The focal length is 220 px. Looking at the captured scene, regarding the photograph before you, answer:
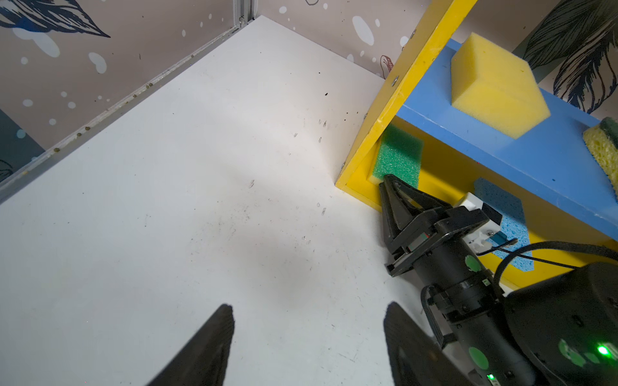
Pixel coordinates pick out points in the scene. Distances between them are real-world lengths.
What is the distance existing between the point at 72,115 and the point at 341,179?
0.370 meters

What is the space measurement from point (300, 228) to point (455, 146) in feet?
0.585

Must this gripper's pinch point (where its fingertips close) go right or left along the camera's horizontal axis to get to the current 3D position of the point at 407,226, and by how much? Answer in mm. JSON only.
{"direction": "right", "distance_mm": 102}

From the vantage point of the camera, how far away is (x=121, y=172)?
24.5cm

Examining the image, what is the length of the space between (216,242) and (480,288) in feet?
0.832

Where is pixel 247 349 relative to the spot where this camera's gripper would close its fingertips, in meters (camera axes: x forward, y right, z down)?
(0.102, -0.055, 0.086)

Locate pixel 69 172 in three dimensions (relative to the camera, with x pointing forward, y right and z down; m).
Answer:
(0.231, -0.255, -0.016)

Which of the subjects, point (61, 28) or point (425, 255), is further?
point (61, 28)

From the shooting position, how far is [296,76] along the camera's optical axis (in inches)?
16.23

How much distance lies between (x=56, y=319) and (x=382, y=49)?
62.2 centimetres

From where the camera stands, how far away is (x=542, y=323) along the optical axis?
0.139 m

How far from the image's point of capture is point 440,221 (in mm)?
193

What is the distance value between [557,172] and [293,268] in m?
0.269

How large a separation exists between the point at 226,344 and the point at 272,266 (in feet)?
0.497

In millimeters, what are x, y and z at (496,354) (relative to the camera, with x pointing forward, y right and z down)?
(166, 145, 120)

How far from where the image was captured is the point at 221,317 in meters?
0.084

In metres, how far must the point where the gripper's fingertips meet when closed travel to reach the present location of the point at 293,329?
0.143

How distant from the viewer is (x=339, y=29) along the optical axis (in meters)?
0.488

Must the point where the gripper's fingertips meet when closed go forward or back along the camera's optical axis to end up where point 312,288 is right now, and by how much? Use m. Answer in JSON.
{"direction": "forward", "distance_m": 0.141}

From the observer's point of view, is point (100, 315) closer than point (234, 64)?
Yes

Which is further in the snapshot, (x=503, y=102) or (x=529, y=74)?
(x=529, y=74)

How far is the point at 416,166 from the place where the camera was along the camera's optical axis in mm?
323

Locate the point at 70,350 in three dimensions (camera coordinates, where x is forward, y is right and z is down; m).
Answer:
(0.170, -0.185, 0.118)

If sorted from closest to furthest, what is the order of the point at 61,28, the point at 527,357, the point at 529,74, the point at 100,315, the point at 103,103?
the point at 527,357 < the point at 100,315 < the point at 529,74 < the point at 61,28 < the point at 103,103

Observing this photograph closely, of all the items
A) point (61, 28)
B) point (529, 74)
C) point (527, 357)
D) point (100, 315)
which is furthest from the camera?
point (61, 28)

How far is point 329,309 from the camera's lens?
23.1 cm

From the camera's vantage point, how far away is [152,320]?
19.0cm
